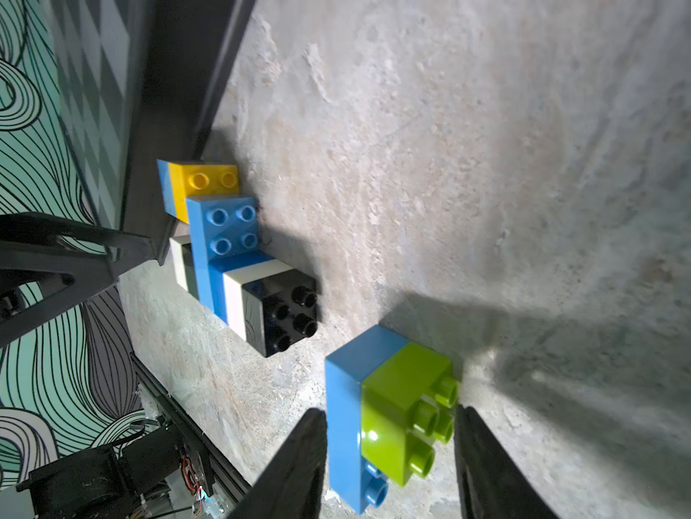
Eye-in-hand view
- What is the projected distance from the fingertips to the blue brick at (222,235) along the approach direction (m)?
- 0.088 m in the pointing direction.
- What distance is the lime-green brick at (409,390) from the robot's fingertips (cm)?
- The fingertips are 1.2 cm from the lime-green brick at (409,390).
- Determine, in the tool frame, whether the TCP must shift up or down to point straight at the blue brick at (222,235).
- In the end effector's frame, pointing straight at the blue brick at (222,235) requires the gripper to move up.
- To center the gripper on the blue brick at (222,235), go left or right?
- The answer is left.
